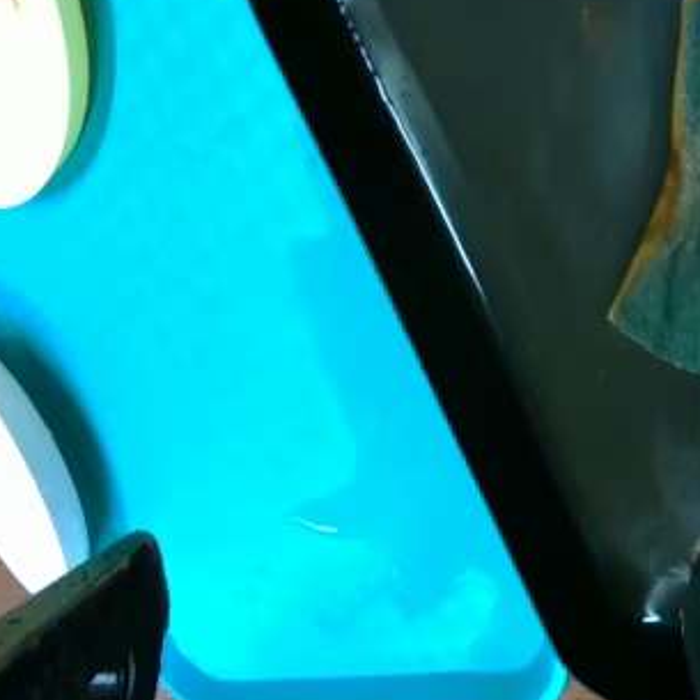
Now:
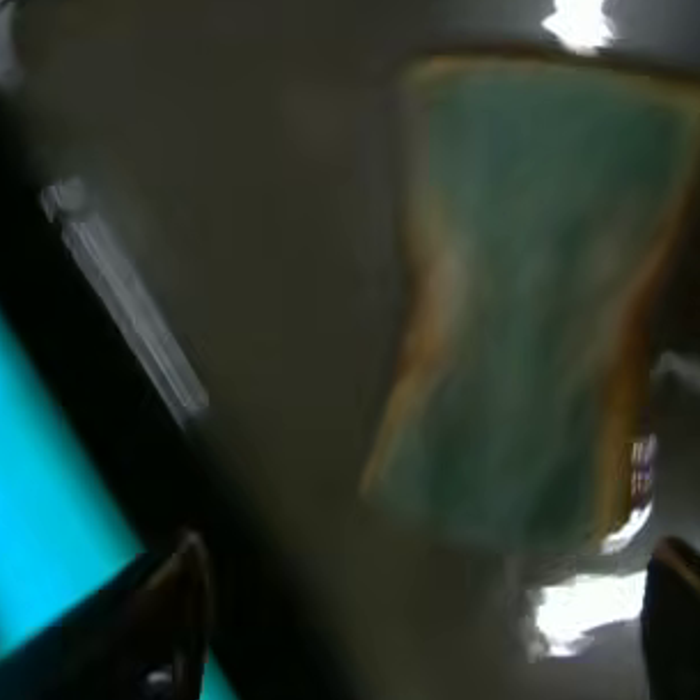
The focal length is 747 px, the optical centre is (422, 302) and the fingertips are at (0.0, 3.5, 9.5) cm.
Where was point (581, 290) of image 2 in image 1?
out of view
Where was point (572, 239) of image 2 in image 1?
out of view
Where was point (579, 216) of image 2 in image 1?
out of view
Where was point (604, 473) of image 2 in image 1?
out of view
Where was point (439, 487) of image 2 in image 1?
[663, 326]
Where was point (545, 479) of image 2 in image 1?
out of view
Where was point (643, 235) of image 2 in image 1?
out of view
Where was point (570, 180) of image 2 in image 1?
out of view
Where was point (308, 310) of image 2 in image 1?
[574, 182]
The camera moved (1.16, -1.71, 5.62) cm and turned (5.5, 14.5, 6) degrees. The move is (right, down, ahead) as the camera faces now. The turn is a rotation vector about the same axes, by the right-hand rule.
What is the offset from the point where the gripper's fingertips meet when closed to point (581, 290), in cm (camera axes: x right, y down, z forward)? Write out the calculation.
In image 1: out of view, so can't triangulate
Depth by eye: about 13.9 cm
Right of the camera = (x - centre x) * depth / focal length = (581 - 422) * 13.9 / 747 = 3.0 cm
Down from the camera = (y - centre y) * depth / focal length = (290 - 302) * 13.9 / 747 = -0.2 cm
From the fingertips = (right, down, depth) - fingertips = (3.0, -0.2, 13.9) - (0.0, 3.5, 9.5) = (3.0, -3.7, 4.4) cm
Would the fingertips close on that exact spot? no
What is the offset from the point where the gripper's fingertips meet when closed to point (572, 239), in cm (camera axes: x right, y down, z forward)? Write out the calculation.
In image 1: out of view, so can't triangulate
Depth by eye: about 13.7 cm
Right of the camera = (x - centre x) * depth / focal length = (572 - 422) * 13.7 / 747 = 2.8 cm
Down from the camera = (y - centre y) * depth / focal length = (239 - 302) * 13.7 / 747 = -1.2 cm
From the fingertips = (right, down, depth) - fingertips = (2.8, -1.2, 13.7) - (0.0, 3.5, 9.5) = (2.8, -4.7, 4.2) cm
Would the fingertips close on that exact spot? no
